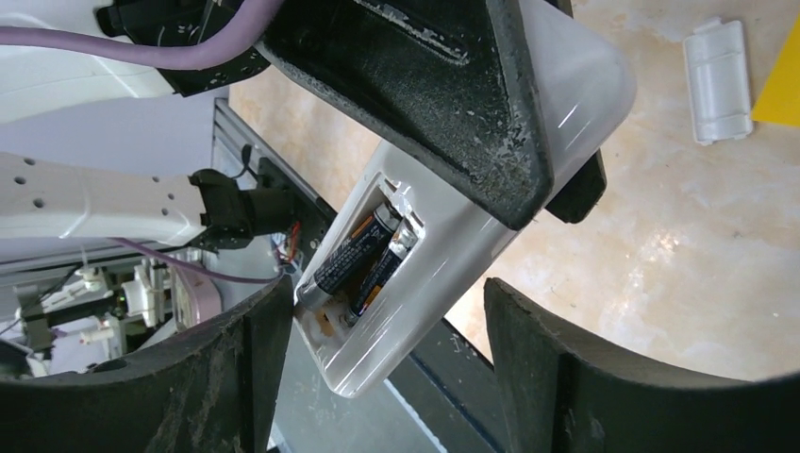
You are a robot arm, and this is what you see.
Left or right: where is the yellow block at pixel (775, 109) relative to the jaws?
Right, as far as I can tell.
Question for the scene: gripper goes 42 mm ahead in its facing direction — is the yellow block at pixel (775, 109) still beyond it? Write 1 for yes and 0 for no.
1
